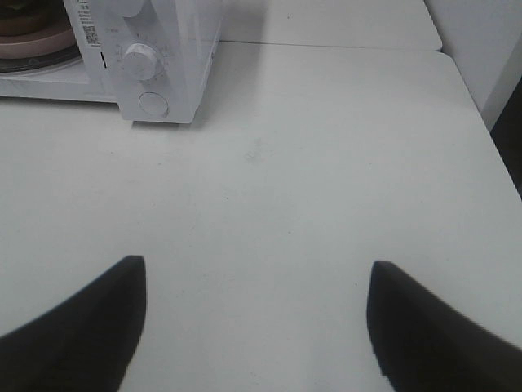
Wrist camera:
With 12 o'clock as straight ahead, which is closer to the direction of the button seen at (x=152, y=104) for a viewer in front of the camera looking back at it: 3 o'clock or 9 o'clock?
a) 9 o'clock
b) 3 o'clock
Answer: b
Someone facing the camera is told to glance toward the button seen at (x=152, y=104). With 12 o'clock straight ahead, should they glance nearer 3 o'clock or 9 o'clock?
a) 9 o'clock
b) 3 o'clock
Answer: b
